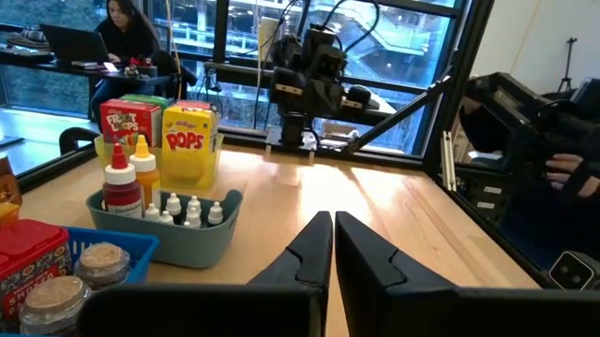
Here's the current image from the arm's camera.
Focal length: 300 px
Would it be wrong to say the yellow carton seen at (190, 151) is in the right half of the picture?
yes
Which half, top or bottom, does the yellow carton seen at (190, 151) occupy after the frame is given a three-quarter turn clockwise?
bottom
